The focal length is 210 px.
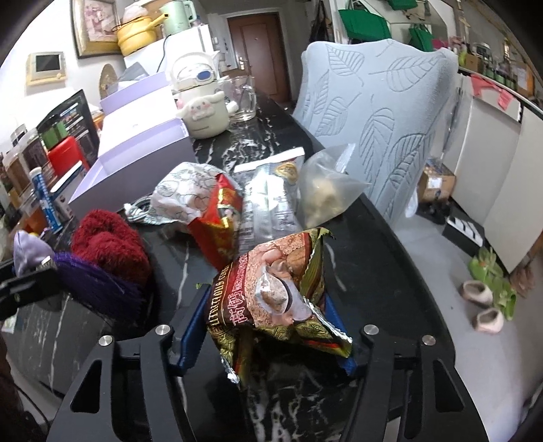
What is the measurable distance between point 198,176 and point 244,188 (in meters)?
0.059

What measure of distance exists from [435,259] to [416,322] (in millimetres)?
1145

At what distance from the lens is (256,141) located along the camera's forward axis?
0.337 meters

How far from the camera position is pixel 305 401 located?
0.089 metres

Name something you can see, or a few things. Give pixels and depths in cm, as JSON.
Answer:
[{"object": "grey leaf-patterned chair", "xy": [390, 119], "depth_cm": 27.0}, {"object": "purple tassel", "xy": [95, 282], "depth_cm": 10.0}]

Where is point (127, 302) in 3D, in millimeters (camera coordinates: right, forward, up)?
(-100, 120, -51)

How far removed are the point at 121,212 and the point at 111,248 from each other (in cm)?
18.0

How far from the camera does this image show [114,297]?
11.1 cm

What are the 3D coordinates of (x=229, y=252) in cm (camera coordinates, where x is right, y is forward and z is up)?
(-2.6, 14.4, -1.4)

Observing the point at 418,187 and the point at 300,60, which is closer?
the point at 418,187

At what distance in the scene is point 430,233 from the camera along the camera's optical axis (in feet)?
3.302

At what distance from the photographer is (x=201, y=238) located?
13.7 centimetres

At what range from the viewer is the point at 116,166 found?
386mm

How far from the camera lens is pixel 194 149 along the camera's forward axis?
0.363 metres

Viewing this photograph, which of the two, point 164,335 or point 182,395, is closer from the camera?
point 164,335

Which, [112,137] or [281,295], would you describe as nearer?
[281,295]

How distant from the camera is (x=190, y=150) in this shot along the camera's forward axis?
0.875ft

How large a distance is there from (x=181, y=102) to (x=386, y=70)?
1.320 ft
